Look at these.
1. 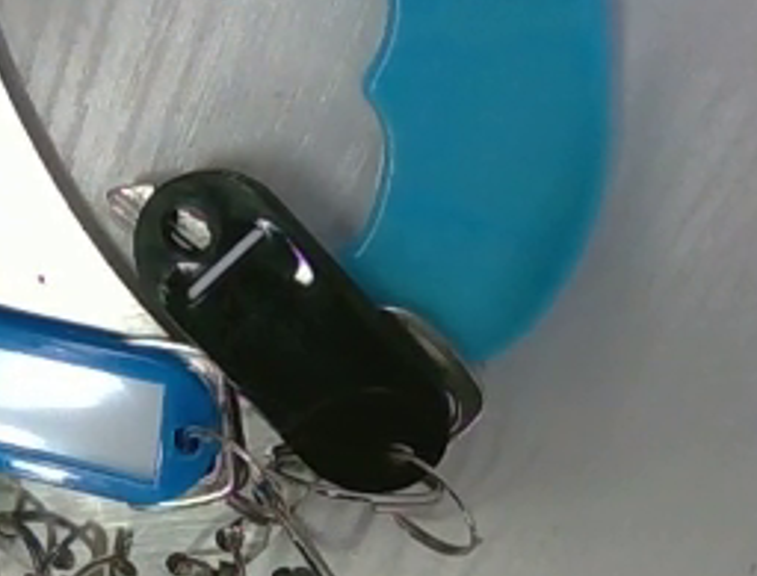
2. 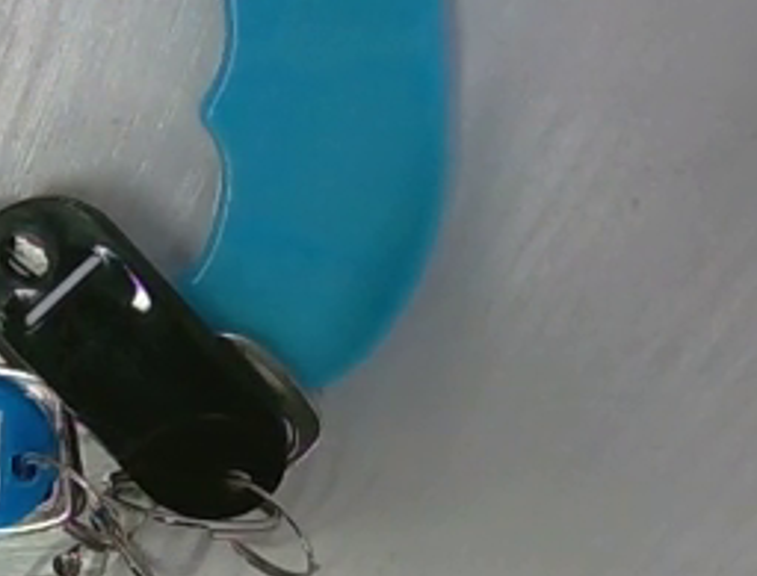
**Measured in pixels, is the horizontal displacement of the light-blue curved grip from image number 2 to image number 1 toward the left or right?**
Right

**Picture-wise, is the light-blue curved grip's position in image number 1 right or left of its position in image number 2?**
Right

